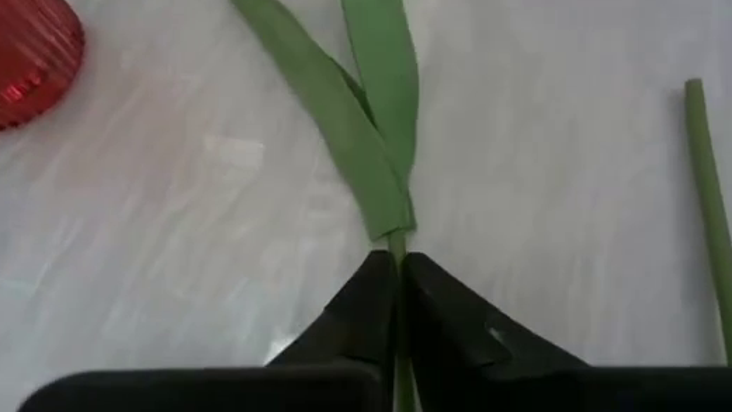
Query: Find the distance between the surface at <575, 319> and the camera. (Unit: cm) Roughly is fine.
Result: 11 cm
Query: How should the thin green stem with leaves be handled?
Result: Gently, without bending it
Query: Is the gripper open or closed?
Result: The gripper's fingertips are closed together.
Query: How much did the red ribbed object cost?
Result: I can't tell the price of the red ribbed object from a photo.
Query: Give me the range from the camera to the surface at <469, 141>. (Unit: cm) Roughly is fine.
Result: 12 cm
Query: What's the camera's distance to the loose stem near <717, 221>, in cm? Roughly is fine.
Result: 11 cm
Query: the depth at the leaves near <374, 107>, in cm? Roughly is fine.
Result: 12 cm
